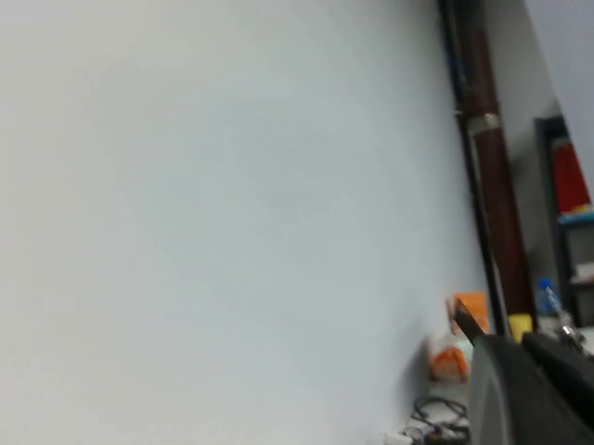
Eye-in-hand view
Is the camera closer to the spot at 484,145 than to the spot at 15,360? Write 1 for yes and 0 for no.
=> 0
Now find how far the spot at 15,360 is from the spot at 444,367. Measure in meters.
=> 1.046 m.
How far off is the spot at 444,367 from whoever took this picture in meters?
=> 1.283 m.
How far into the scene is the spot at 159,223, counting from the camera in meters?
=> 0.570 m.
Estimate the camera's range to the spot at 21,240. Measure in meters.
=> 0.433 m.
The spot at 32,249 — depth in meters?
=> 0.439 m.
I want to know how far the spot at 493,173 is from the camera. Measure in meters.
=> 2.671 m.
